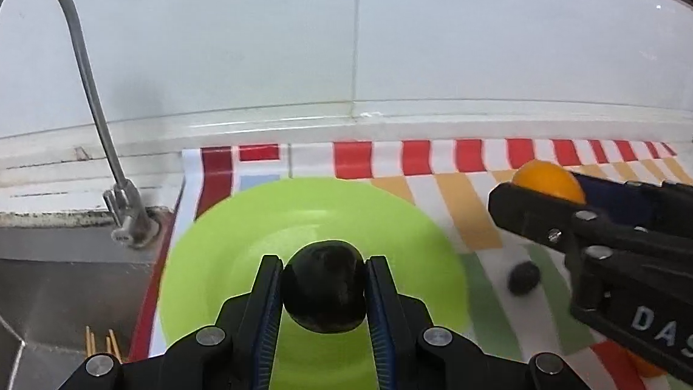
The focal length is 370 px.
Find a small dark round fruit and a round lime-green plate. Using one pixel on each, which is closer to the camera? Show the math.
Small dark round fruit: at (325, 275), depth ≈ 10.9 cm
Round lime-green plate: at (322, 388), depth ≈ 19.8 cm
Comparison: 10.9 < 19.8
Closer: small dark round fruit
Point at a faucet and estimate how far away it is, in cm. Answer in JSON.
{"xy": [136, 229], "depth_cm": 31.4}
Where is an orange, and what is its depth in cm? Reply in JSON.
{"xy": [541, 177], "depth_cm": 14.1}
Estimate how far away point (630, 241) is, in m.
0.075
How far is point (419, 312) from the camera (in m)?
0.086
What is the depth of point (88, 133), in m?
0.356
